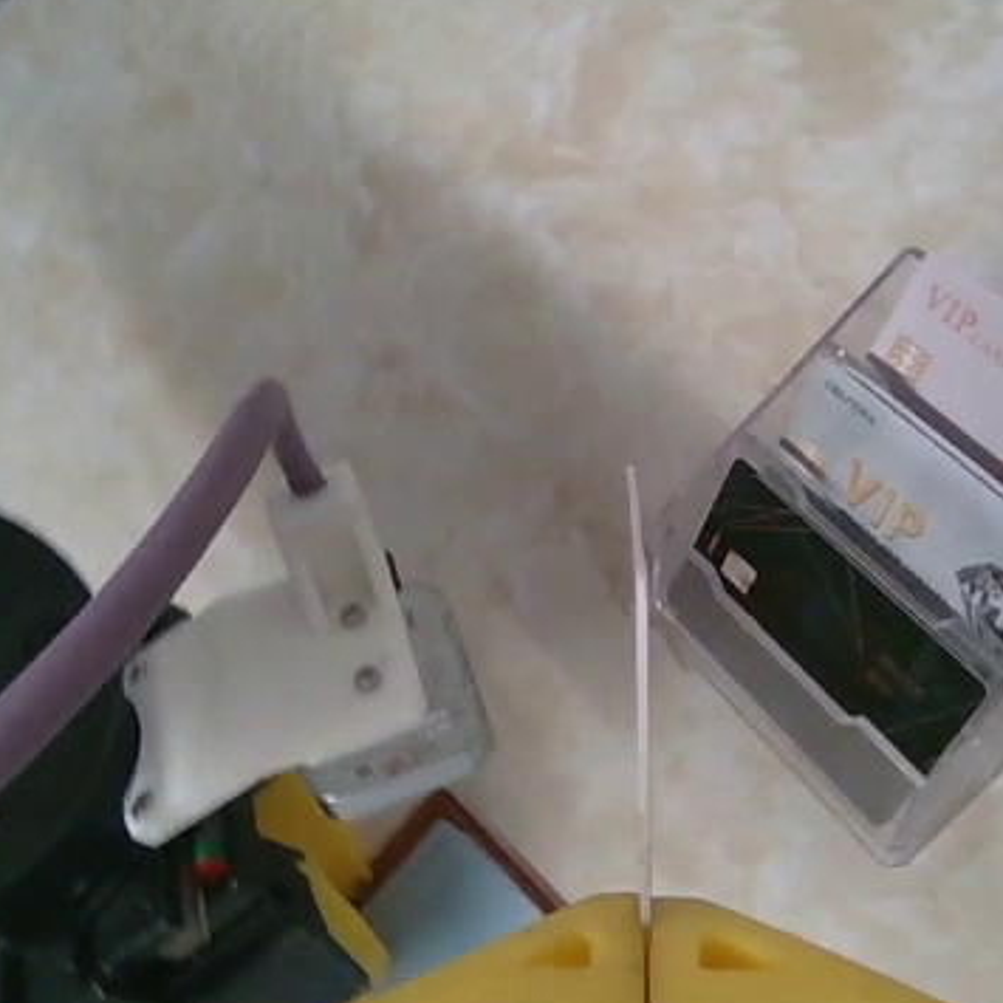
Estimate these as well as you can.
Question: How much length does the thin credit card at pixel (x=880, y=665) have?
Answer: 9.1 cm

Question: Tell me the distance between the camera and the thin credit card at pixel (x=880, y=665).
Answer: 28.3 cm

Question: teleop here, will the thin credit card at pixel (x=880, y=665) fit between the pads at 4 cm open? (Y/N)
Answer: Y

